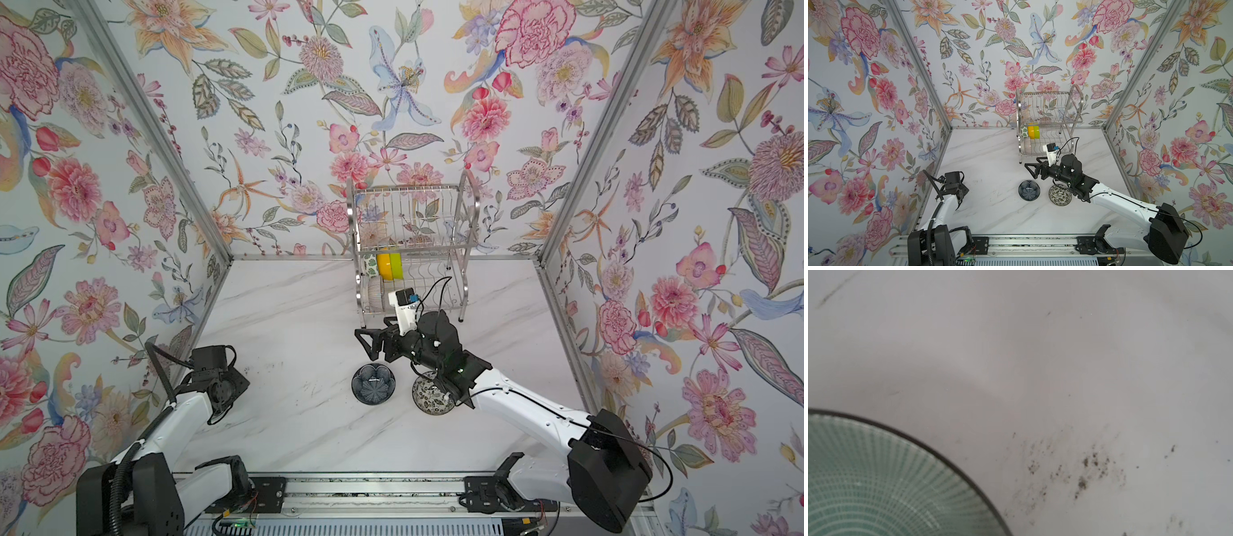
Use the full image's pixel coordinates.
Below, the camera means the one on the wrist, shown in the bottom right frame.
1. Which is nearer to us in this shot, pixel x=1198, y=493 or pixel x=966, y=426?
[A] pixel x=966, y=426
[B] pixel x=1198, y=493
[A]
2. Which is nearer to us in this shot, pixel x=1059, y=419 or pixel x=1229, y=480?
[A] pixel x=1059, y=419
[B] pixel x=1229, y=480
[A]
3. Which is nearer to us in this shot, pixel x=1082, y=401 or pixel x=930, y=378?
[A] pixel x=930, y=378
[B] pixel x=1082, y=401
[A]
4. how far between pixel x=930, y=378 and pixel x=1032, y=280
[A] 4.4 inches
[B] 7.2 inches
[C] 12.0 inches
[D] 2.6 inches
[D]
5. Range to pixel x=1032, y=280?
[A] 5.5 inches
[B] 25.4 inches
[C] 11.8 inches
[D] 2.6 inches
[A]
